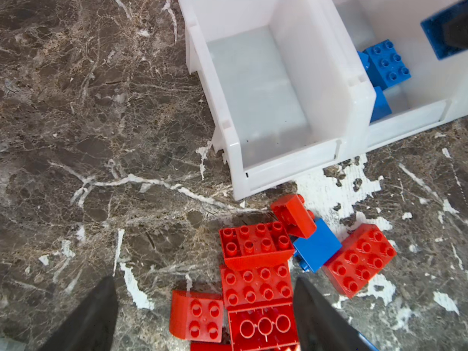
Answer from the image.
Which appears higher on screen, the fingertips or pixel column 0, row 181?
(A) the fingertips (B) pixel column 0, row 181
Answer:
(B) pixel column 0, row 181
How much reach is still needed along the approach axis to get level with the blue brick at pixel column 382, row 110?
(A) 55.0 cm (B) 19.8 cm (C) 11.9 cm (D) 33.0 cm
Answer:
(B) 19.8 cm
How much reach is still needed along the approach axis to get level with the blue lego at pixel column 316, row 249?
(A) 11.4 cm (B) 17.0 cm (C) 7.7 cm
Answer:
(A) 11.4 cm
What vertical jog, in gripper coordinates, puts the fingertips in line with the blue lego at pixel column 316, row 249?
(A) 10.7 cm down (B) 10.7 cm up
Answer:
(A) 10.7 cm down
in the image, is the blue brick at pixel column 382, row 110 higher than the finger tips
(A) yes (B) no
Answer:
(A) yes
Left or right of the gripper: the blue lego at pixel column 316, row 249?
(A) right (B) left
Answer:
(A) right
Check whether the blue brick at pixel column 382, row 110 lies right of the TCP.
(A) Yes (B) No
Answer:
(A) Yes
